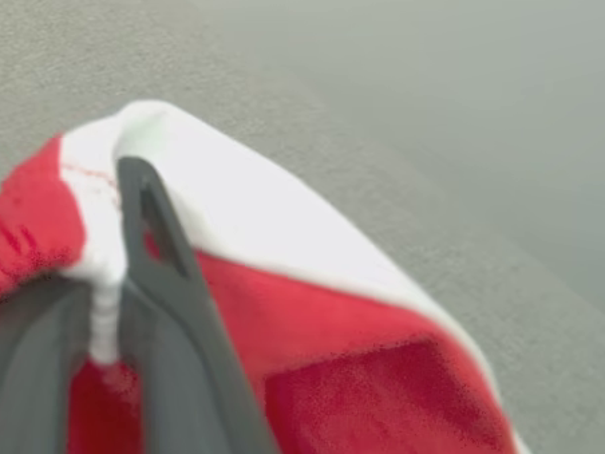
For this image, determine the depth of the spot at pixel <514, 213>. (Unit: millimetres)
714 mm
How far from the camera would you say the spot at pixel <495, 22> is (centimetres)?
65.4 cm
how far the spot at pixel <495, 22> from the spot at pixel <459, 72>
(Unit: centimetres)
5.9 cm
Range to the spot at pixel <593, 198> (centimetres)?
66.8 cm
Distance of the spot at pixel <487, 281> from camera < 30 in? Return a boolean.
true
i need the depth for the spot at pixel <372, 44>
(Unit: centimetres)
74.0 cm
